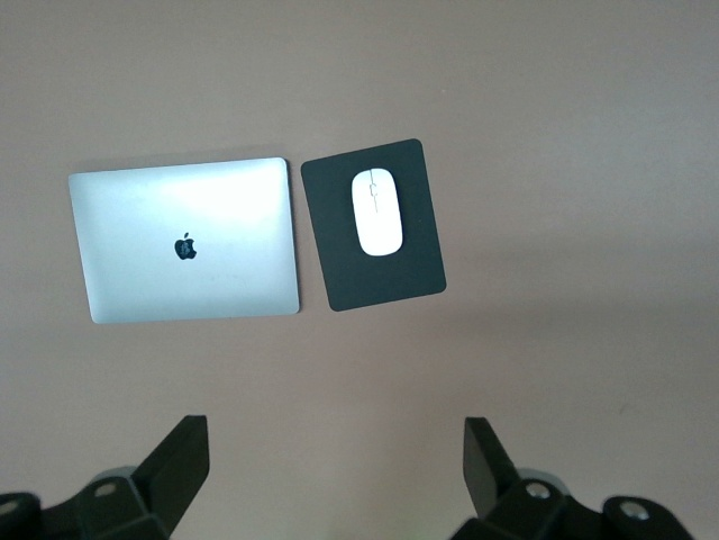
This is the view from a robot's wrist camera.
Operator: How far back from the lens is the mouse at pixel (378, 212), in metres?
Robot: roughly 0.564 m
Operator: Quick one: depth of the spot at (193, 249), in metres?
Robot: roughly 0.597 m
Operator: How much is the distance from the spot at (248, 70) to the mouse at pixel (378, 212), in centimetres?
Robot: roughly 25.1 cm
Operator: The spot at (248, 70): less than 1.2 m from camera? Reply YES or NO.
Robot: YES
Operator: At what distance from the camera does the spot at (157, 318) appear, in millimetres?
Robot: roughly 618 mm
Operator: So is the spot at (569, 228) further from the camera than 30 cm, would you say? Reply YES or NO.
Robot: YES
